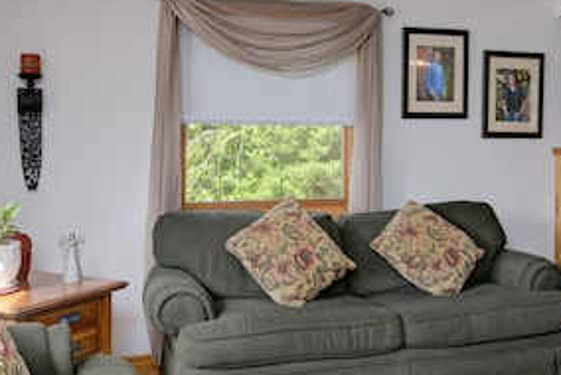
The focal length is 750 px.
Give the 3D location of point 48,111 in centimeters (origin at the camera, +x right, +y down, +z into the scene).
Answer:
(-129, -43, 420)

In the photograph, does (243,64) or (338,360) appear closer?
(338,360)

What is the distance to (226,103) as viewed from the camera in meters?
4.50

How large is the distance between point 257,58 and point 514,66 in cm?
187

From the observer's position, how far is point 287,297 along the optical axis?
12.2 ft

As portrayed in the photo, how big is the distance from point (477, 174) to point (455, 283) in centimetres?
130

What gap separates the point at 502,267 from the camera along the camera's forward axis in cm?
425

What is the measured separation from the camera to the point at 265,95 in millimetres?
4575

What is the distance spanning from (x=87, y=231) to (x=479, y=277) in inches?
88.4

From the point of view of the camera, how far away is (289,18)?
4.51m

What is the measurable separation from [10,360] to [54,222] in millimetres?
2031

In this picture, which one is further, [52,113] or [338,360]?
[52,113]

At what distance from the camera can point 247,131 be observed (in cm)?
464

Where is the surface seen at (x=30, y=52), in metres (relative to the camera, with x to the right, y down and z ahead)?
(-1.38, -0.75, 4.16)

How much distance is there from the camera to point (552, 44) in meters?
5.19

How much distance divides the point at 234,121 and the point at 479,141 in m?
1.73

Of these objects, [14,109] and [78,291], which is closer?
[78,291]

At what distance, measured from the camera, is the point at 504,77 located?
507 cm

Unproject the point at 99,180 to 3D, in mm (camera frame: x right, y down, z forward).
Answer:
(-1030, -43, 4318)

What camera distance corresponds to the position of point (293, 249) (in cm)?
385

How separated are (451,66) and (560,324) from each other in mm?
1878
